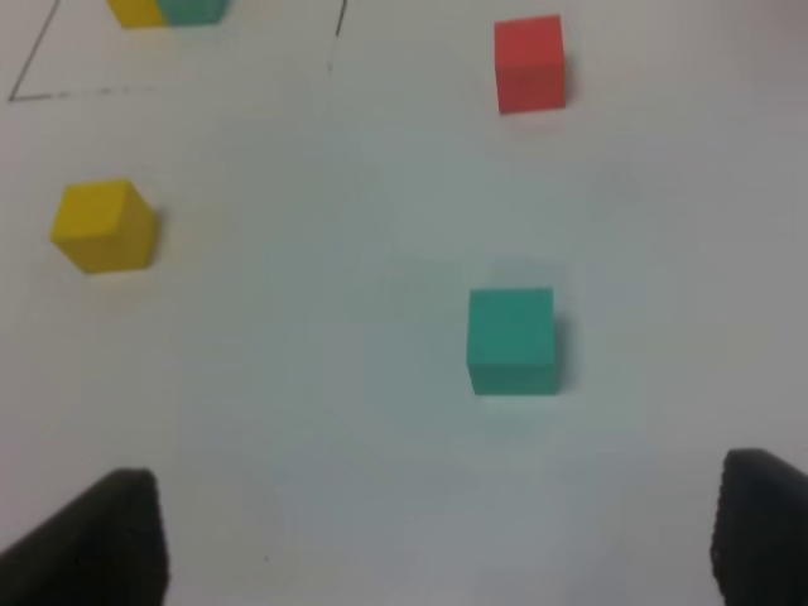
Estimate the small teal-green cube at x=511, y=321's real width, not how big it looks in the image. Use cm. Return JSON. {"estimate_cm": 4.0}
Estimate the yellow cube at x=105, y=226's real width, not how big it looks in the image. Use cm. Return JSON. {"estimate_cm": 6.2}
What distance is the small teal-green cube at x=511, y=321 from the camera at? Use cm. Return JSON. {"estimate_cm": 36.2}
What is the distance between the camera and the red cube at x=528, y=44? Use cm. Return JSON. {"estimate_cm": 45.3}
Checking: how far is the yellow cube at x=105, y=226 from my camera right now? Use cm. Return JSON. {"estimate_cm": 43.9}
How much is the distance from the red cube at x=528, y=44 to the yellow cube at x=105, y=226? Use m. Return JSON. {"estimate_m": 0.268}
